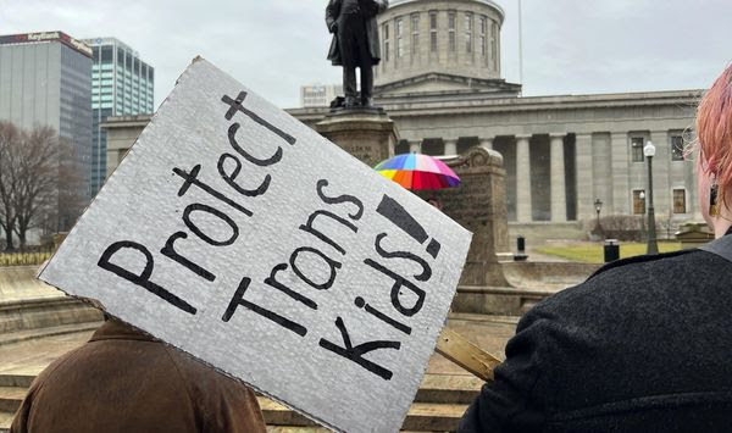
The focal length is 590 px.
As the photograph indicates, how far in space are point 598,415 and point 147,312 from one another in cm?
104

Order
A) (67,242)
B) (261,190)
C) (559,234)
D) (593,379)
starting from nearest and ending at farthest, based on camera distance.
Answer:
(593,379) < (67,242) < (261,190) < (559,234)

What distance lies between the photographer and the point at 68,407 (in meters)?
1.75

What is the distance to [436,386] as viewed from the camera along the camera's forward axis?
5289 mm

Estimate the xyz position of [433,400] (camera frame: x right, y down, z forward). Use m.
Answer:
(0.60, 1.62, 5.20)

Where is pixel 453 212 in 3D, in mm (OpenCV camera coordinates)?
(1617, -68, 10930)

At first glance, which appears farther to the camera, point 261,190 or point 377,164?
point 377,164

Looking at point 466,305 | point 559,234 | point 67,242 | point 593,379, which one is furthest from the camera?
point 559,234

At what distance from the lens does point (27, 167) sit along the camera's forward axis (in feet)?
169

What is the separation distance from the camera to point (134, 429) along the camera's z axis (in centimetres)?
173

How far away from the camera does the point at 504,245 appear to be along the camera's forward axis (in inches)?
480

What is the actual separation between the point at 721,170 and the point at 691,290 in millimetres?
324

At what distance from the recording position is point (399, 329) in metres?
1.60

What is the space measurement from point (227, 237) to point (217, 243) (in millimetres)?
30

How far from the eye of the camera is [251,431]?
191 cm

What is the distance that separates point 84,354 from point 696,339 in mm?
1657

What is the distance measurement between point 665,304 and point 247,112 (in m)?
1.24

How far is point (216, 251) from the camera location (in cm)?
156

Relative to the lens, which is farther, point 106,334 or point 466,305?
point 466,305

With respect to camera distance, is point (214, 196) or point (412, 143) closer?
point (214, 196)

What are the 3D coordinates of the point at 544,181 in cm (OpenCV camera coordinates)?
(1970, -390, 6500)

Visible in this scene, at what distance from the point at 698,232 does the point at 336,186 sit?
19216mm

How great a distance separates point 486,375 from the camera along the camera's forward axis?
65.4 inches
